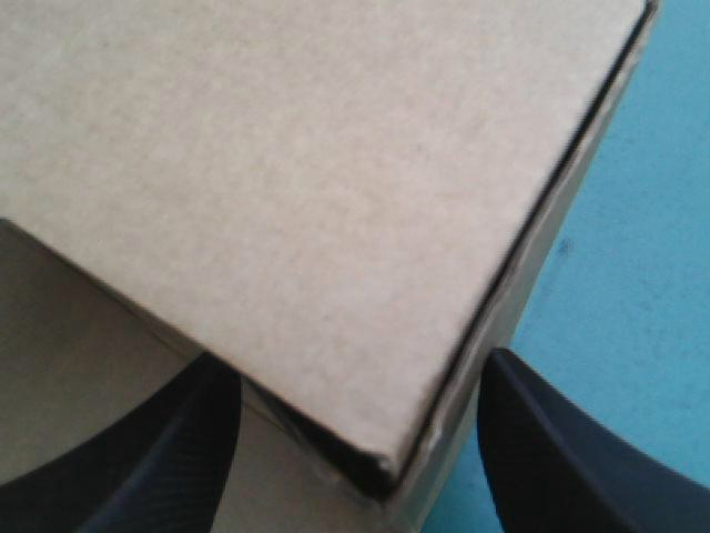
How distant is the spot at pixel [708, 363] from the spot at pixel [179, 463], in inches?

9.8 inches

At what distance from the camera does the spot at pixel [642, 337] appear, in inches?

10.1 inches

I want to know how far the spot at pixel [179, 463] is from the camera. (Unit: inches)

3.3 inches

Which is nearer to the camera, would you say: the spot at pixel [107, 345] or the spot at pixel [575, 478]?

the spot at pixel [575, 478]

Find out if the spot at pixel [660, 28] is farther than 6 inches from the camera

yes

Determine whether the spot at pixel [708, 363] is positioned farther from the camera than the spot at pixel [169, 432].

yes

